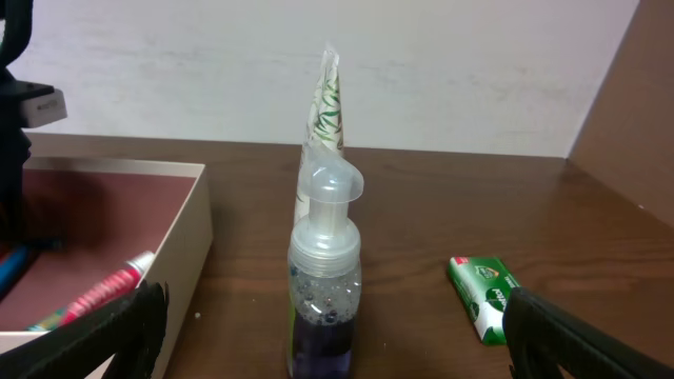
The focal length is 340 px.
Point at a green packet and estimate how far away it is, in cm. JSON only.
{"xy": [482, 279], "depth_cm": 31.7}
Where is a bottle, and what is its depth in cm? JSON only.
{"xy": [323, 252], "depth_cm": 18.4}
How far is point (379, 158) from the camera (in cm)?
59.6
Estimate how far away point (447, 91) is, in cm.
58.0
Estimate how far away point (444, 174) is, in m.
0.565
